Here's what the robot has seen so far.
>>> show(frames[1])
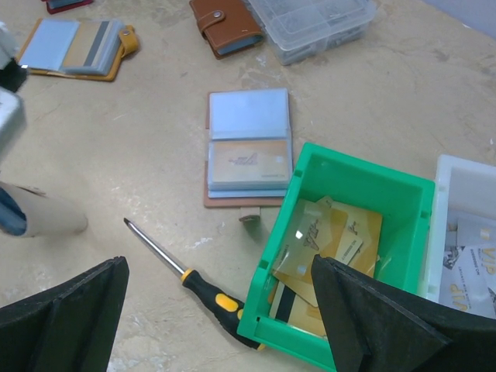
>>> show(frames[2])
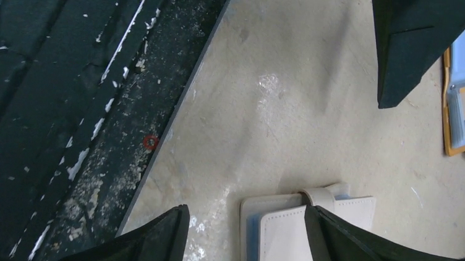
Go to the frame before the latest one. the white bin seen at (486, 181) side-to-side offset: Right 24 cm
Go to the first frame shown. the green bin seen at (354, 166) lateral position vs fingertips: Right 12 cm
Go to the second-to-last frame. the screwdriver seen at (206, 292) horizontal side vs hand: Left
